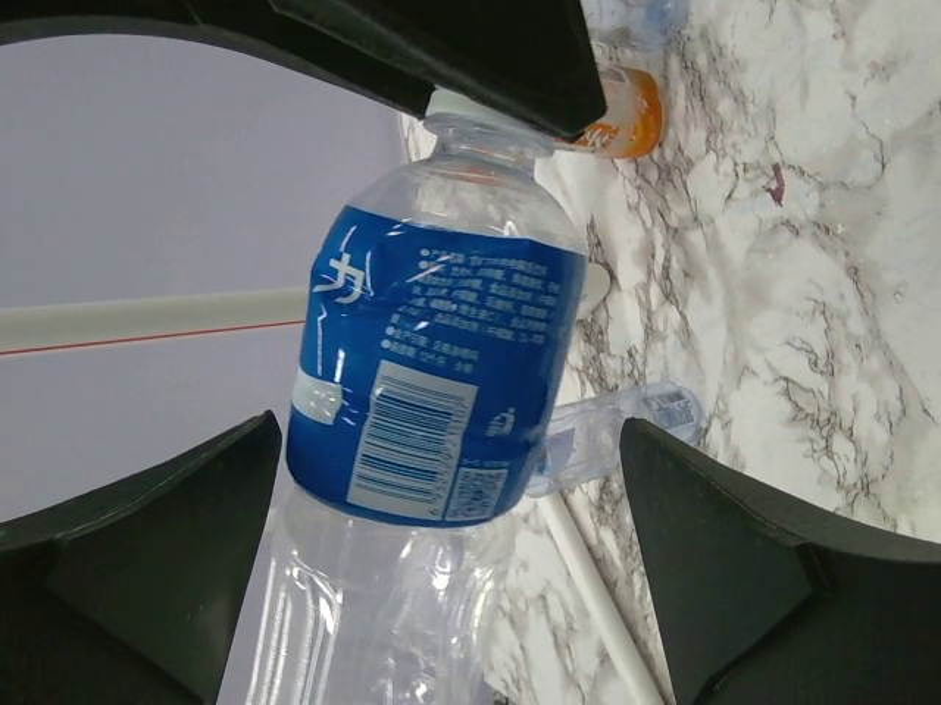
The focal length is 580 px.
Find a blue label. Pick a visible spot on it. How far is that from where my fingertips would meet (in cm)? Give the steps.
Where the fingertips would meet: at (449, 432), depth ≈ 14.9 cm
Blue label: at (435, 331), depth ≈ 12.1 cm
Ahead = object depth − fingertip depth = 12.1 − 14.9 = -2.8 cm
Right of the fingertips ≈ -0.1 cm
Down from the fingertips ≈ -2.5 cm
Distance = √(ahead² + right² + down²) = √((-2.8)² + (-0.1)² + (-2.5)²) = 3.8 cm
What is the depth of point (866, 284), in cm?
33.8
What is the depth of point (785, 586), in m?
0.072
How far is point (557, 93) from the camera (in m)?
0.127
